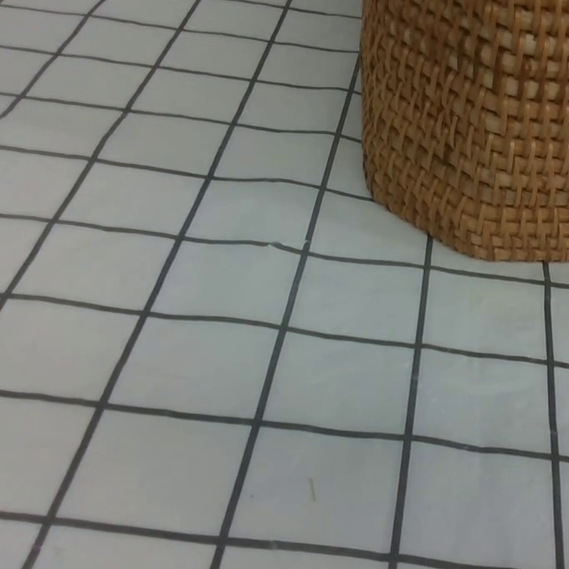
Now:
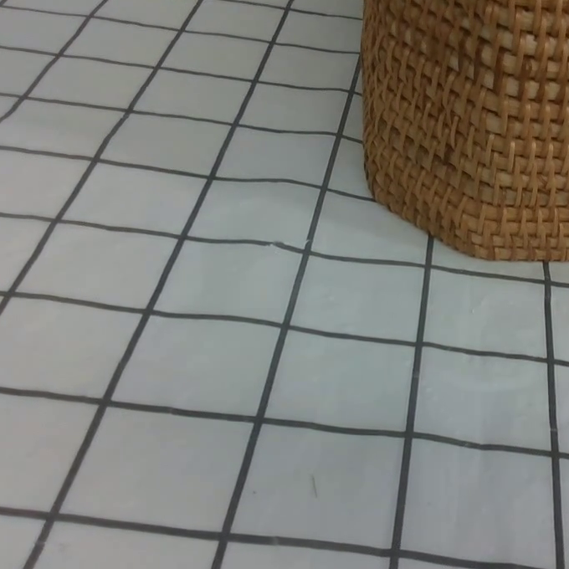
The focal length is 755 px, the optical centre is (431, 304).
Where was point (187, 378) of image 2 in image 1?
[184, 380]
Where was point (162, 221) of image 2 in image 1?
[160, 221]
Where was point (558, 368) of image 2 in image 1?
[558, 370]
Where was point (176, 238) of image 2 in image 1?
[174, 238]
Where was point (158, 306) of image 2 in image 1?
[155, 308]
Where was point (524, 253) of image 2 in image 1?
[523, 253]
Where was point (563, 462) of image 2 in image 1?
[563, 465]
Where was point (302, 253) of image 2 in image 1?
[300, 253]
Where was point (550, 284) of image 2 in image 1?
[549, 285]
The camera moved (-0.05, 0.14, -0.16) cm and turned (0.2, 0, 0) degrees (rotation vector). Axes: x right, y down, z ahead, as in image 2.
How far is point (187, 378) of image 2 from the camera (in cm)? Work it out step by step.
Same point in image 1: (184, 380)
Lens distortion: small
With the camera's turn undone = (184, 380) rotated by (-0.2, 0, 0) degrees = (184, 383)
Shift in y = 383 - 378 = 5 px, too small to triangulate
Depth by eye ≈ 25.0 cm
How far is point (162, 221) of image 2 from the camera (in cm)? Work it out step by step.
Same point in image 1: (160, 221)
Lens distortion: small
With the camera's turn undone = (160, 221) rotated by (-0.2, 0, 0) degrees = (160, 224)
Shift in y = 224 - 221 = 3 px, too small to triangulate
Depth by eye ≈ 30.0 cm
